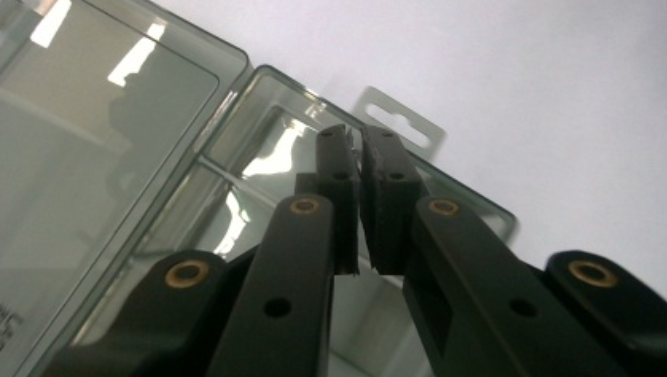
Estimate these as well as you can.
From where this photo was taken, how far away is the surface at (608, 134)?
195 millimetres.
Where in the image do you see the box lid, and how far from the camera (in mm)?
(115, 132), 182 millimetres
Estimate the camera's range to the surface at (126, 245).
175 millimetres.
